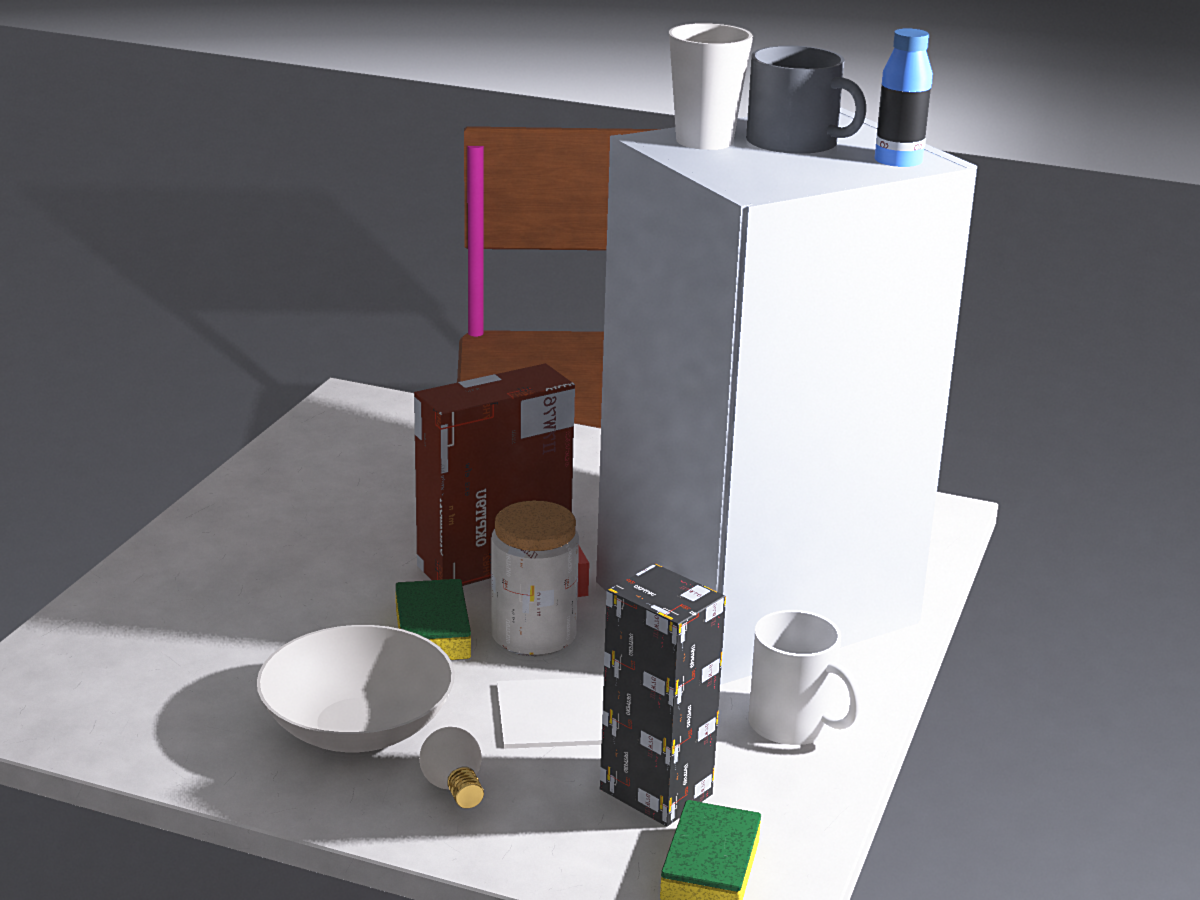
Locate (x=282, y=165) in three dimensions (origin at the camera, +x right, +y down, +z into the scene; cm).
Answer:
(-98.0, -87.8, 577.8)

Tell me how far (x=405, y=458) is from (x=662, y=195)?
0.64 metres

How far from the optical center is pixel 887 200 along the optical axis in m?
1.66

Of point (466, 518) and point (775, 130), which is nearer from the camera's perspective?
point (775, 130)

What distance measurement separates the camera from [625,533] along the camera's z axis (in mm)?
1888

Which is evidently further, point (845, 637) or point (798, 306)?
point (845, 637)

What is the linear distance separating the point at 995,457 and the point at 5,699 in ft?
9.06

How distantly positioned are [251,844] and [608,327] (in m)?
0.60

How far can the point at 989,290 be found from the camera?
5.00 meters

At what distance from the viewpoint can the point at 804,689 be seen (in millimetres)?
1690

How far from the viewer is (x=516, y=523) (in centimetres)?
180.0

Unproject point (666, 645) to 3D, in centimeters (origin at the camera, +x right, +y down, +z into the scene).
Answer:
(5.4, 16.0, 152.9)

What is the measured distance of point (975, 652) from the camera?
3.39m

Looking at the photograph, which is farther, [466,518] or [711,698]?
[466,518]

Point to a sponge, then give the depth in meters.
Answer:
[710,853], 1.526 meters

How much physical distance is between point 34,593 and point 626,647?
220.1cm

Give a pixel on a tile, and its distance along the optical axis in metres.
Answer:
(551, 712), 1.743 metres

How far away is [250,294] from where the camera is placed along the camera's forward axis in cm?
482.8

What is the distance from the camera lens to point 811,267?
1.65 metres
